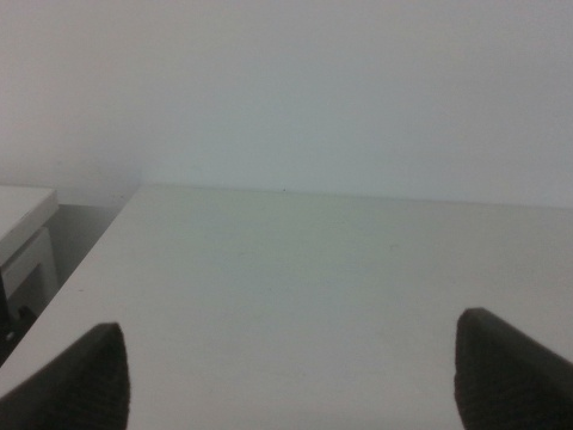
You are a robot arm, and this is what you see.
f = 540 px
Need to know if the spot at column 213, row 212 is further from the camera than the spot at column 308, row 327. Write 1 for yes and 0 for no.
1
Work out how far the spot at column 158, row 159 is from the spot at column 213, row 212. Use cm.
10.0 cm.
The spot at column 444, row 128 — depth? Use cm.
60.0 cm.
